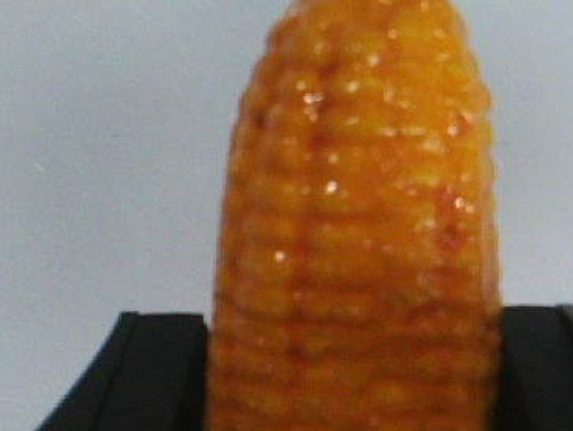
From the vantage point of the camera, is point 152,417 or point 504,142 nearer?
point 152,417

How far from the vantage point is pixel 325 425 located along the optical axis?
0.300 feet

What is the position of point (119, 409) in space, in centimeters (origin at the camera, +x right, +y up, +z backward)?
(-1.9, -2.2, -9.2)

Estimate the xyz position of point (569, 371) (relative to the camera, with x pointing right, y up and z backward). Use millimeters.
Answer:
(35, -19, -96)

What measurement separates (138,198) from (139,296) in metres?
0.028

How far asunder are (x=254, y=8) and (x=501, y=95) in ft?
0.248

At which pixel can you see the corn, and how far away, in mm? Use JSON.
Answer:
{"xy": [357, 270], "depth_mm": 90}

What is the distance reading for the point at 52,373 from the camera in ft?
0.769

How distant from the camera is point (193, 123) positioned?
8.96 inches

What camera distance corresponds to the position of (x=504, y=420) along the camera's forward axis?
101mm

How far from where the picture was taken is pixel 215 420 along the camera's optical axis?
0.325 ft

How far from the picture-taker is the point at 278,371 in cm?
9.3

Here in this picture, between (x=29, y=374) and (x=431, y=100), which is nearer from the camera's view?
(x=431, y=100)

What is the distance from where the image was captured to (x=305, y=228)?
3.64 inches

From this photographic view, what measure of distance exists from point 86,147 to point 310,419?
15.8cm

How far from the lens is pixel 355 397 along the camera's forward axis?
91 mm

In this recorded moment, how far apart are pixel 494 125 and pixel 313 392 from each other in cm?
14.6
